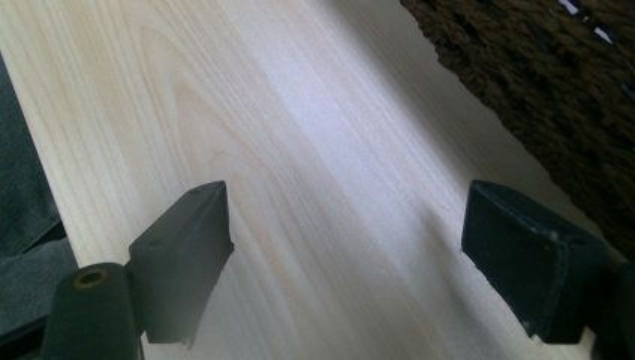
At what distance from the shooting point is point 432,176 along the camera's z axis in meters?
0.129

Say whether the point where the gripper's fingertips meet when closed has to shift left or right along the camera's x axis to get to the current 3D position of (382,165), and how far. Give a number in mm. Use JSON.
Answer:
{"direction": "right", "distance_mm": 18}

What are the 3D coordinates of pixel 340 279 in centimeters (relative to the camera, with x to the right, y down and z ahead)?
(0.9, 3.7, 12.3)

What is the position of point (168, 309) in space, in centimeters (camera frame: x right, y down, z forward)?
(-3.1, 2.7, 6.7)

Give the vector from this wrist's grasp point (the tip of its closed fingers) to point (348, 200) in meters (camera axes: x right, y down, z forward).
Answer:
(0.004, -0.001, 0.018)

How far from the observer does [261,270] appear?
0.127m

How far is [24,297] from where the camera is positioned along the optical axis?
8.79 inches

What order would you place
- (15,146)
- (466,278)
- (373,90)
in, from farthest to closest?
(15,146) > (373,90) > (466,278)

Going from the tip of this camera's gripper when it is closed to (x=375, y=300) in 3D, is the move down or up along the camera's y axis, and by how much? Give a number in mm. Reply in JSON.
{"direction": "down", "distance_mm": 36}

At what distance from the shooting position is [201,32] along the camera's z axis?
0.511ft

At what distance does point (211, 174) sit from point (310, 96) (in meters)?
0.054

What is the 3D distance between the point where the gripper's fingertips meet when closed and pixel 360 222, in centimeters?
1.9

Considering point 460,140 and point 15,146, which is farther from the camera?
point 15,146

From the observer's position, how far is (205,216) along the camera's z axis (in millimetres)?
81

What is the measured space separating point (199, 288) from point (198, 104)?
0.314 feet

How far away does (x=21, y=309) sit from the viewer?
218mm

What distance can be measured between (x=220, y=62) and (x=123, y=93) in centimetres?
4.8

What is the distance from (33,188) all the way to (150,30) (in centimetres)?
21.7

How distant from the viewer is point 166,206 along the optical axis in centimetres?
13.7

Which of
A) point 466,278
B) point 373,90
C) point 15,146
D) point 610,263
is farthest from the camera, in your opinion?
point 15,146

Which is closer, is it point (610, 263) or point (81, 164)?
point (610, 263)

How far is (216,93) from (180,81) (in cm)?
1.9

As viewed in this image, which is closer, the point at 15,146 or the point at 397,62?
the point at 397,62

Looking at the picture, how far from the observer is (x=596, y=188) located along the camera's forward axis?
10.3 centimetres

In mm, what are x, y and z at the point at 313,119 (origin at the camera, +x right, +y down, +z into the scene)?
(-1, -26, 140)

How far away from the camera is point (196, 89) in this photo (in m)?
0.149

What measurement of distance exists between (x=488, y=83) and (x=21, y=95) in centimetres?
20.9
